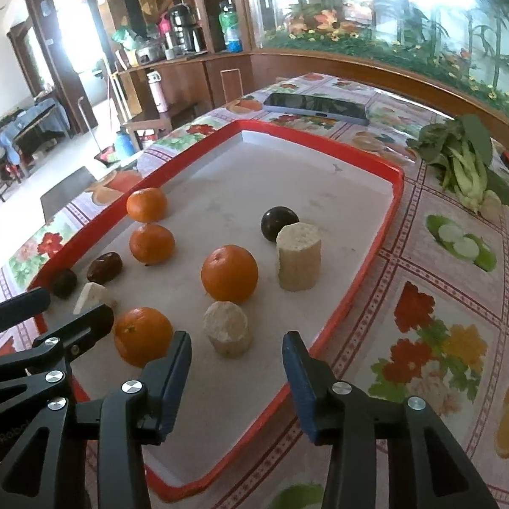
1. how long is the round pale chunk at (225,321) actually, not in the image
0.033 m
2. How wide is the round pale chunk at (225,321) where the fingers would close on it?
0.024 m
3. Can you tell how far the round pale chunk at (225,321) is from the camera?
0.138 m
